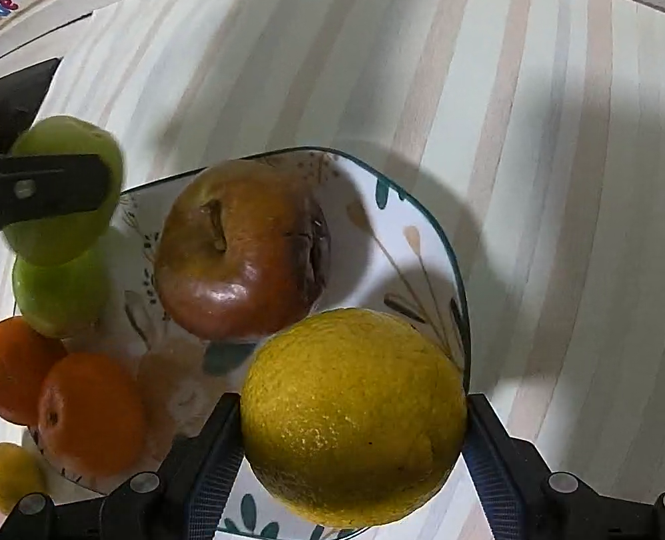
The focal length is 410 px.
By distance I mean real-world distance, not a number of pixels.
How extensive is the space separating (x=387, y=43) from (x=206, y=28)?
5.30 inches

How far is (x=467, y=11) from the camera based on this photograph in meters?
0.182

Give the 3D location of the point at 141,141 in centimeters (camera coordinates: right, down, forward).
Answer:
(-12.4, -8.4, 23.8)

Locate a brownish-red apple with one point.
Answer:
(241, 249)

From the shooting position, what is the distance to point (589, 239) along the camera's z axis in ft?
0.478

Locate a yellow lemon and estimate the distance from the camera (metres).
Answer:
[353,417], 0.083 metres

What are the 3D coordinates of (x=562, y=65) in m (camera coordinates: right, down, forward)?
(0.110, -0.102, 0.160)

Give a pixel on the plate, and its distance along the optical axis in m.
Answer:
(425, 215), 0.140 m

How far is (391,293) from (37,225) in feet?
0.440

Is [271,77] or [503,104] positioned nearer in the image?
[503,104]

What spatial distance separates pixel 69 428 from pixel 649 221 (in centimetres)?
27.0

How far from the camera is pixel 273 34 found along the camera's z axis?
21.9 cm

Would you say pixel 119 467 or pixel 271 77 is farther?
pixel 271 77

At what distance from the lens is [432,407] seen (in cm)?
8.7

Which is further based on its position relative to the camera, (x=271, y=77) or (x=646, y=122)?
(x=271, y=77)

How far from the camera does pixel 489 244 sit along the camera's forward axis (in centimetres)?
15.9

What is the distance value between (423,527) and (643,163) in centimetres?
18.7

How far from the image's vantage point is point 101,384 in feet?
0.530

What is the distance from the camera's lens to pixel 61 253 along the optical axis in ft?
0.417

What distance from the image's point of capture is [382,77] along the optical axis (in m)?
0.190
